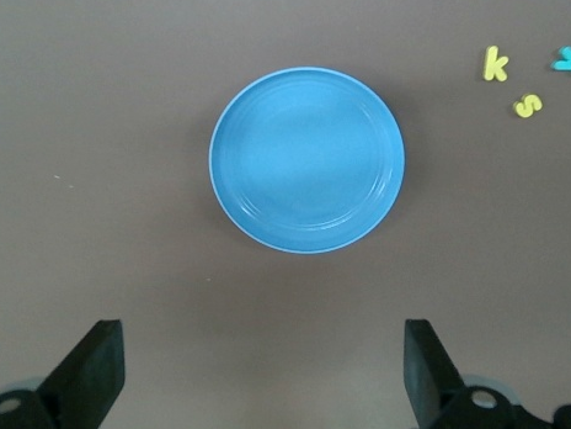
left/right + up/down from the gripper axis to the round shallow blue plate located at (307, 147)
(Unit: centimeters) right 2.2cm, then up 3.5cm
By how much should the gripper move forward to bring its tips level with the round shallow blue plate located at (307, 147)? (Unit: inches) about 13.3in
